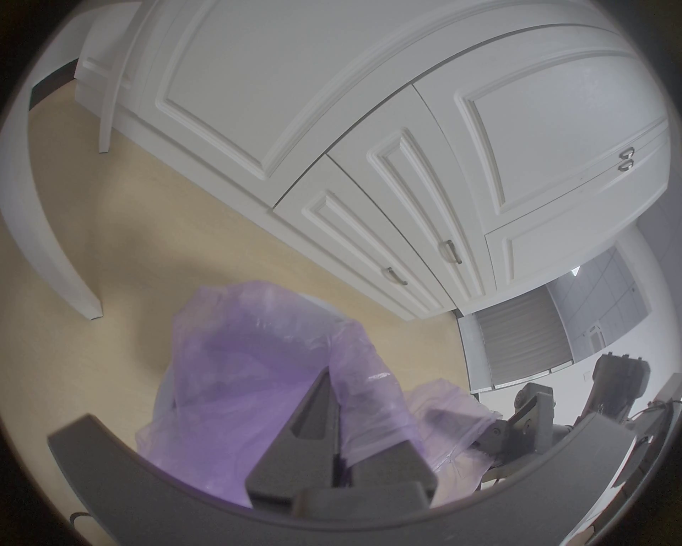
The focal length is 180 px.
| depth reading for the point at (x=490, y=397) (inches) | 54 |
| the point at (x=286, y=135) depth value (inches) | 11 |
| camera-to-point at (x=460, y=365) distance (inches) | 61 |
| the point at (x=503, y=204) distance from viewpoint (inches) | 13 |
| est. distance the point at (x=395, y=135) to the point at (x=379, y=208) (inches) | 6 |
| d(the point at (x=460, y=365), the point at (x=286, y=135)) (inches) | 86 |
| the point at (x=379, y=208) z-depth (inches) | 15 |
